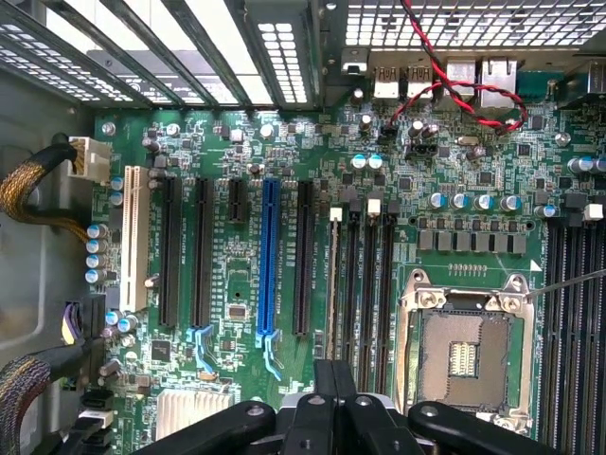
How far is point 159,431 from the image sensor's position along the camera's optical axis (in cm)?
22.2

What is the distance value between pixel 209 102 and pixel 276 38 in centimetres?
9.2

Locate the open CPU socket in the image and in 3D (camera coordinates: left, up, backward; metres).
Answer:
[466,355], at (-0.096, -0.073, -0.217)

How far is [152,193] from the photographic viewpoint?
0.757 ft

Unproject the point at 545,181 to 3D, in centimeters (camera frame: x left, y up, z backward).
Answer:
(-14.0, 2.9, -21.3)

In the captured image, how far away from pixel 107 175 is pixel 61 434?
16.6cm

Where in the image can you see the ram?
(333,275)

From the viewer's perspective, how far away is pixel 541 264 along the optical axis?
213mm

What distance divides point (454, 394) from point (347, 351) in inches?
2.63

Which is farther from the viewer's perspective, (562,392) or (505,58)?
(562,392)

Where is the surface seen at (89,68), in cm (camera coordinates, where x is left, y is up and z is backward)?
(10.1, 7.8, -17.6)

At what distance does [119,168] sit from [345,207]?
143 millimetres

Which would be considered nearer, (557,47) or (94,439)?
(557,47)

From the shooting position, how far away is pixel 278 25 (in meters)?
0.129

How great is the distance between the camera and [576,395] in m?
0.211

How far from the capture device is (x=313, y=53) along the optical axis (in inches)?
6.02

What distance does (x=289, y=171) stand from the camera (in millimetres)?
224

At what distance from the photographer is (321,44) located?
165mm
